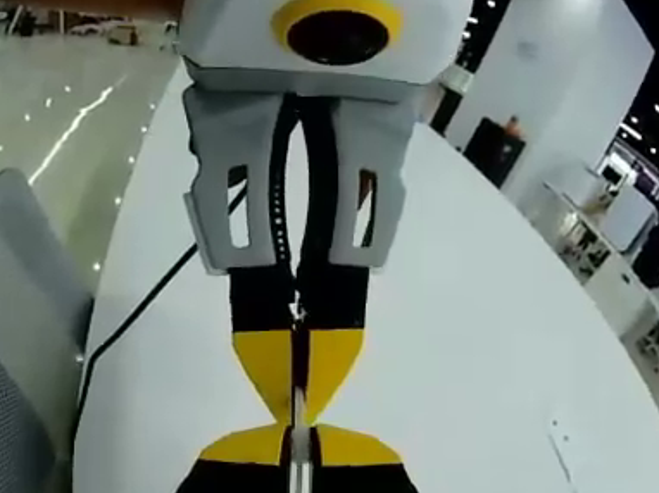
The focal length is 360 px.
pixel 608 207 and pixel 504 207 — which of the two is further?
pixel 608 207

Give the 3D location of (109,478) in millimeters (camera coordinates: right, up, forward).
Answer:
(-163, -178, 199)

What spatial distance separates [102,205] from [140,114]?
4.415 feet

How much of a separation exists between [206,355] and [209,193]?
0.815 feet

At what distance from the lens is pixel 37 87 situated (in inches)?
94.94

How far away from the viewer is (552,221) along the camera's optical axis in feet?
8.031

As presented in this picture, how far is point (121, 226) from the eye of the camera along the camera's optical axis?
40.5cm

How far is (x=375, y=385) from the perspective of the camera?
0.381 m

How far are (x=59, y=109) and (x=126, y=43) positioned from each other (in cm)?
248.2

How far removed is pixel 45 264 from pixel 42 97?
10.961 feet

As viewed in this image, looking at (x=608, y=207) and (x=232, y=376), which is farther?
(x=608, y=207)

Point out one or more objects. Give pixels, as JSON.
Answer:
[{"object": "black cable", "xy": [128, 321]}]

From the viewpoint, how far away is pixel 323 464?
81 mm

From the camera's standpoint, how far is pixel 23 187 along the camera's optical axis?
22.0 cm

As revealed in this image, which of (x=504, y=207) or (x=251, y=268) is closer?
(x=251, y=268)

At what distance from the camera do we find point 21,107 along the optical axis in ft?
6.799

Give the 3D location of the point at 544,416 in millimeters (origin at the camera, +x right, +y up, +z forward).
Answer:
(330, -252, 440)

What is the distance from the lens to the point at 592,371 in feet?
1.939
